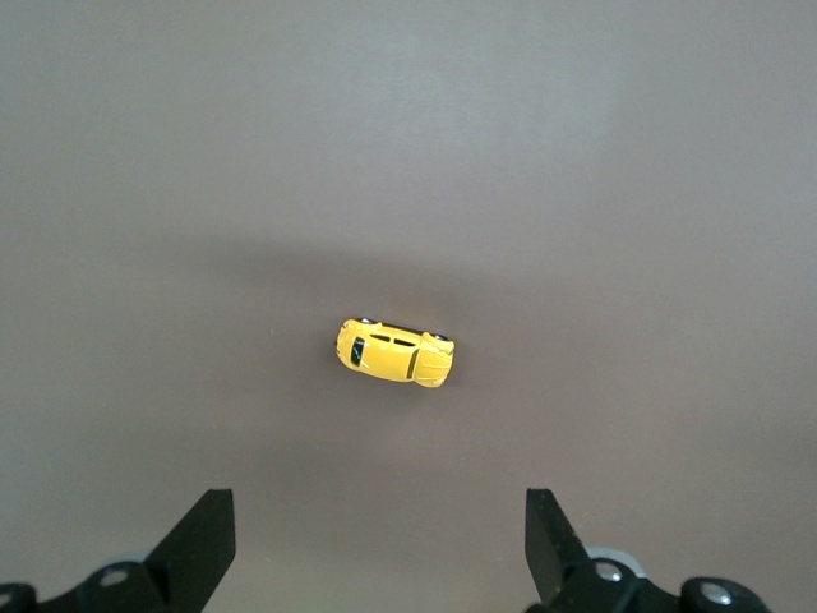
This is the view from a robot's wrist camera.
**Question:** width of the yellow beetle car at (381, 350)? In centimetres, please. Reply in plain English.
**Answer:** The width of the yellow beetle car at (381, 350) is 5 cm.

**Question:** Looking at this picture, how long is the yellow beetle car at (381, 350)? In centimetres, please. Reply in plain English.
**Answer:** The physical length of the yellow beetle car at (381, 350) comes to roughly 10 cm.

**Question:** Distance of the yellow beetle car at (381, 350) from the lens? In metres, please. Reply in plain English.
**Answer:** In camera coordinates, the yellow beetle car at (381, 350) has a depth of 0.41 m.

